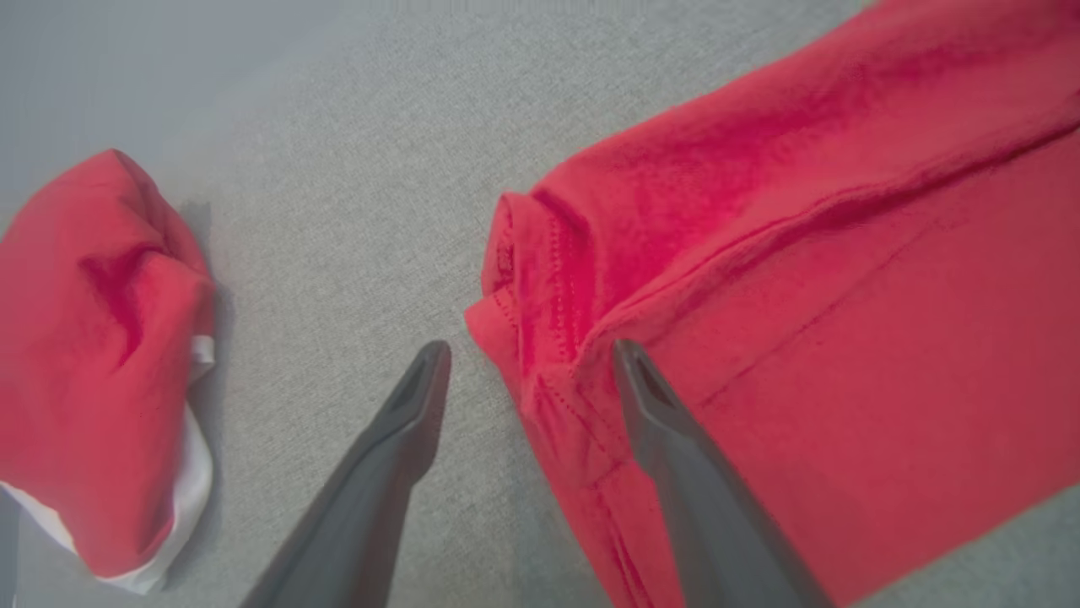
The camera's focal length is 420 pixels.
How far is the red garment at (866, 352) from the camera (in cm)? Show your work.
True size ~ 13.6 cm
Endpoints: (733, 82), (961, 542)
Size in pixels = sqrt((961 - 733)**2 + (542 - 82)**2) = 513 px
Depth = focal length * true size / size in pixels = 420 * 13.6 / 513 = 11.1 cm
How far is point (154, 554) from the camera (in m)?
0.135
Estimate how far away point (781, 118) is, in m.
0.127
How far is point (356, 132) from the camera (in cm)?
21.2
